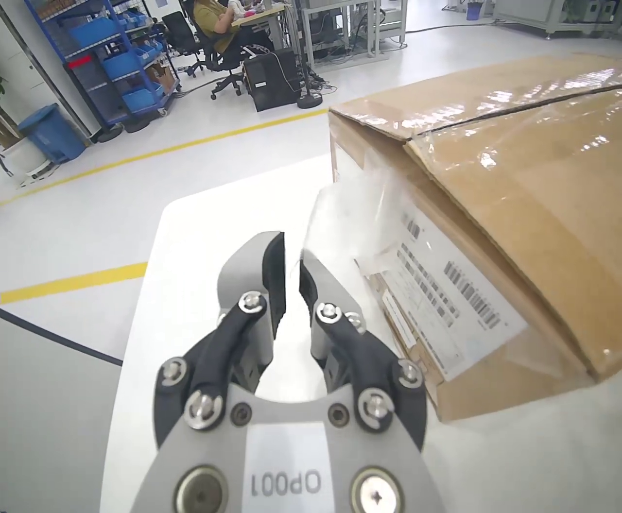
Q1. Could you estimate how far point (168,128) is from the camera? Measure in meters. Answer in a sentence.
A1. From where the picture was taken, point (168,128) is about 2.591 m away.

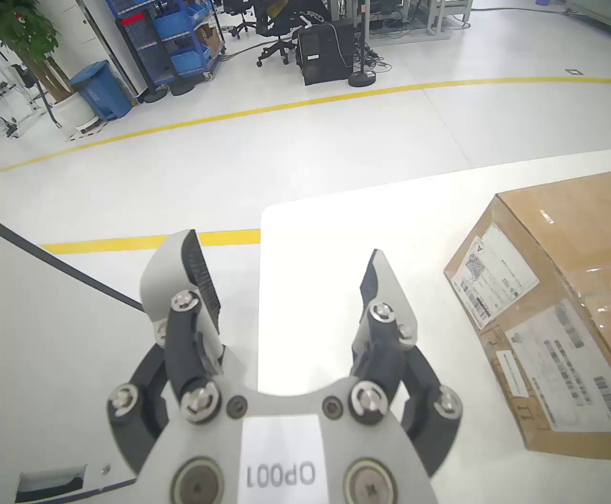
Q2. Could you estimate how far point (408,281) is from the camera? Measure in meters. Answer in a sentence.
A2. From where the picture was taken, point (408,281) is about 0.358 m away.

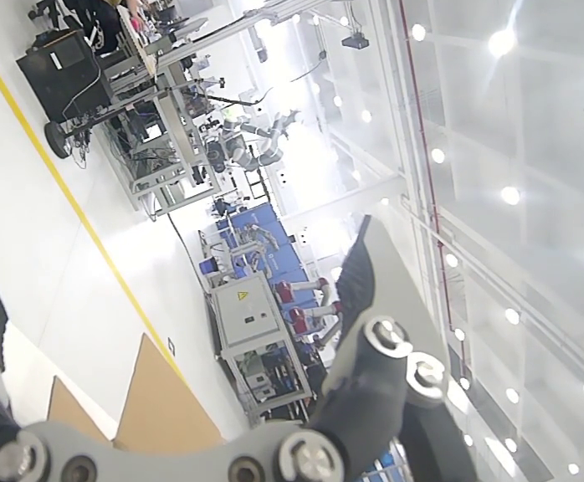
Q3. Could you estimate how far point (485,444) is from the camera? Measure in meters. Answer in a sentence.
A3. From where the picture was taken, point (485,444) is about 7.429 m away.

